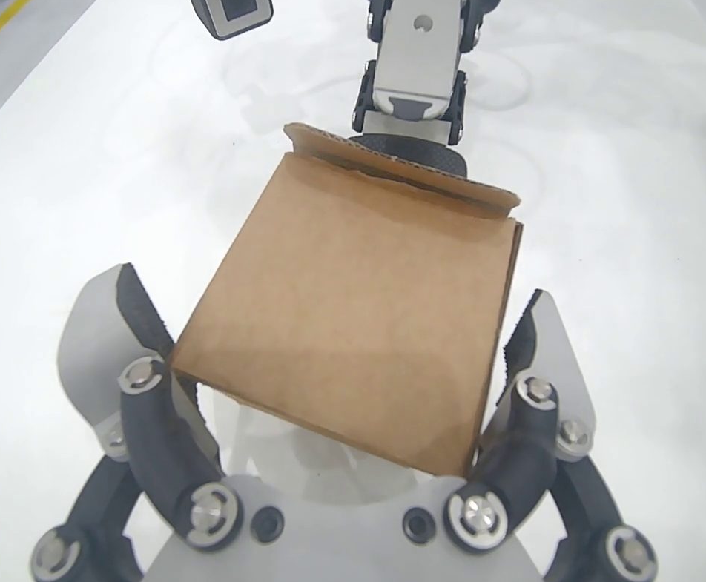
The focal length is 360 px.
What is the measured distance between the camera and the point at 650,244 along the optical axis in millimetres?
207

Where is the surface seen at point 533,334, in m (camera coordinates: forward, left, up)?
(0.100, -0.051, -0.012)

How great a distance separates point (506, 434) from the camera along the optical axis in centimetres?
7.6

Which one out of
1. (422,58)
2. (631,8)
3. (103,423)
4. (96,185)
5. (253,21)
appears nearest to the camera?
(103,423)

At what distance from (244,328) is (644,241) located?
9.34 inches

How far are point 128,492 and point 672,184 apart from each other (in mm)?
325

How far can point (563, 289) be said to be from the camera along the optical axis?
0.19 meters

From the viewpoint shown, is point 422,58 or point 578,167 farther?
point 578,167

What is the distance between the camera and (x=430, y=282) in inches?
4.09

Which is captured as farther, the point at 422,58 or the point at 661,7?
the point at 661,7

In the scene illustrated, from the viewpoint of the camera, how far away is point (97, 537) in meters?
0.07

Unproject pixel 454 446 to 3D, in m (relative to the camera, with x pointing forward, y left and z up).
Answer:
(0.088, -0.025, -0.038)

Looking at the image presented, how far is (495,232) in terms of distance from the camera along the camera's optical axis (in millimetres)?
111

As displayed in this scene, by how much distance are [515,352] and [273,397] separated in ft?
0.23

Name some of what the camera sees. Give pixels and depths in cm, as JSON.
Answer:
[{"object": "carton", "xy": [371, 262], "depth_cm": 10.5}, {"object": "desk", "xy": [635, 247], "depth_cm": 20.5}]

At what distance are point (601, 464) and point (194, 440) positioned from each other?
173 mm

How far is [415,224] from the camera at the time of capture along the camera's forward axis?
11.1cm

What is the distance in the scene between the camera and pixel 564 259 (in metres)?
0.20
